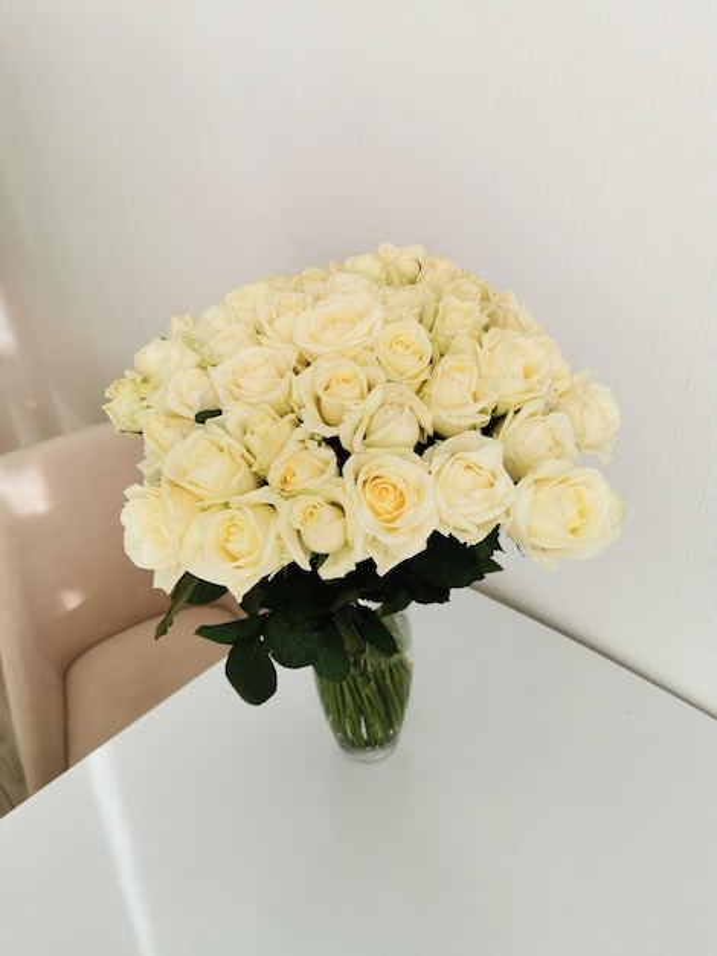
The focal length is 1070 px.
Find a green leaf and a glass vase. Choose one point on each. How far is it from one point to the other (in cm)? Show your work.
Green leaf: at (188, 597), depth ≈ 83.2 cm
Glass vase: at (371, 697), depth ≈ 99.7 cm
Difference across the image ≈ 18.2 cm
Depth difference = 99.7 - 83.2 = 16.5 cm
Straight-line distance = √(difference across the image² + depth difference²) = √(18.2² + 16.5²) = 24.6 cm
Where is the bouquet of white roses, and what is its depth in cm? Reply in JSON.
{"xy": [357, 454], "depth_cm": 74.5}
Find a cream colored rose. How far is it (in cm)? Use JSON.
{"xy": [563, 513], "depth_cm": 74.9}
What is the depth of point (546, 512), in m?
0.76
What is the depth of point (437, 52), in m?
1.00
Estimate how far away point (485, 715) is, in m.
1.10
